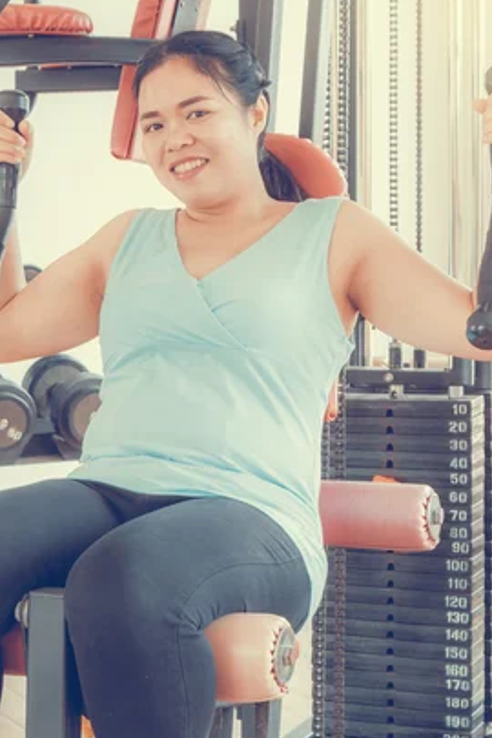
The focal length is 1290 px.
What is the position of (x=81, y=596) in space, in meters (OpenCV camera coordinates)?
(-0.15, 0.21, 1.19)

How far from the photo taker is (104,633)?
45.6 inches

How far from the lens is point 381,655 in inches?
85.1

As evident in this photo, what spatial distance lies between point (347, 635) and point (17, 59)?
43.7 inches

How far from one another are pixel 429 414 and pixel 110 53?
0.79 meters

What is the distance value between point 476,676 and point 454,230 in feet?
3.09

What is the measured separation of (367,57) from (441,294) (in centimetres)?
114

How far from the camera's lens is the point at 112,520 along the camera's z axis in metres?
1.39

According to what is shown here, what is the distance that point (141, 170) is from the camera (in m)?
4.29

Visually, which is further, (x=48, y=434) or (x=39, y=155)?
(x=39, y=155)

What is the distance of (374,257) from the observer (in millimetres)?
1484

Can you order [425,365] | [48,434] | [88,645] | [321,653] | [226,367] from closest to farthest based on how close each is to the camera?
1. [88,645]
2. [226,367]
3. [321,653]
4. [425,365]
5. [48,434]

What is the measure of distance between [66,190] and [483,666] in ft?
7.89

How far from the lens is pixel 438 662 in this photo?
7.00 feet

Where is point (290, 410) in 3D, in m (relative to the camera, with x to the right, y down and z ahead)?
(0.05, 0.05, 1.44)

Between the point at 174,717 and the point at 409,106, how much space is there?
395 centimetres

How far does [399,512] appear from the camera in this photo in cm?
148

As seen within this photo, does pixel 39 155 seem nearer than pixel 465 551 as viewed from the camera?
No

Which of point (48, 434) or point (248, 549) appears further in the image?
point (48, 434)

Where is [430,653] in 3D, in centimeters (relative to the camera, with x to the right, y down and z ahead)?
(30, 47, 214)

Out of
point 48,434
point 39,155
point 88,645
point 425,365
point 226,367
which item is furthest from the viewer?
point 39,155

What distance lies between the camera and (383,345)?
449cm

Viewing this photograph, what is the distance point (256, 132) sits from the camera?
5.24 ft
